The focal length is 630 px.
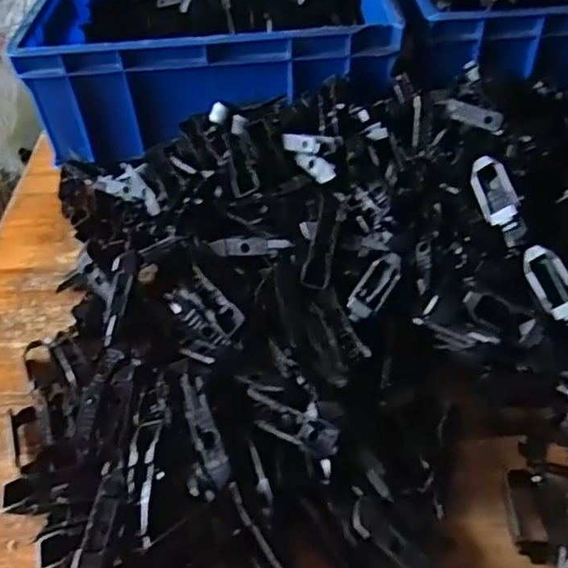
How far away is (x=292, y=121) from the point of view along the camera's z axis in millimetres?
498

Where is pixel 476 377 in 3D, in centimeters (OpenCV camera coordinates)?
(12.2, 5.9, 40.9)

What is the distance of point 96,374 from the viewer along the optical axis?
0.417 meters

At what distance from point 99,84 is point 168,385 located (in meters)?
0.306

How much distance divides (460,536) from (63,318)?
311mm

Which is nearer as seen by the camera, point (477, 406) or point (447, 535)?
point (447, 535)

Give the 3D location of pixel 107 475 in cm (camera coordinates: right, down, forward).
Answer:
(-9.8, 10.7, 35.3)

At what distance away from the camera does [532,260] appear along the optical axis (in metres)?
0.389

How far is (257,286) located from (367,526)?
0.173 metres

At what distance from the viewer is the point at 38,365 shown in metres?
0.436

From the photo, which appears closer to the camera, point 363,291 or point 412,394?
point 412,394

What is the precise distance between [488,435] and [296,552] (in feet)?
0.456

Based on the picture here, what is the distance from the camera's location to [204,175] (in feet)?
1.598

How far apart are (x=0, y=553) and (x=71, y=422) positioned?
80 mm

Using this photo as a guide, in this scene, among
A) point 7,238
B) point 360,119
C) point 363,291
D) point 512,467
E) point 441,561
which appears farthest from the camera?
point 7,238

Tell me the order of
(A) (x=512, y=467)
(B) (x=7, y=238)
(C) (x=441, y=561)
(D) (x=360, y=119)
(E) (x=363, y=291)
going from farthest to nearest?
1. (B) (x=7, y=238)
2. (D) (x=360, y=119)
3. (E) (x=363, y=291)
4. (A) (x=512, y=467)
5. (C) (x=441, y=561)

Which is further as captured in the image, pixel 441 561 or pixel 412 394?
pixel 412 394

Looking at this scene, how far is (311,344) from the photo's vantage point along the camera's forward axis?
1.356 ft

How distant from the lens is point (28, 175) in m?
0.614

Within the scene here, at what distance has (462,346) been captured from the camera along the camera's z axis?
402mm

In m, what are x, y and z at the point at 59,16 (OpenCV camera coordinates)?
(-0.229, -0.273, 0.628)

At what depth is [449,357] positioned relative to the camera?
414 millimetres

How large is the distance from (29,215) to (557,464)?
46.3 centimetres
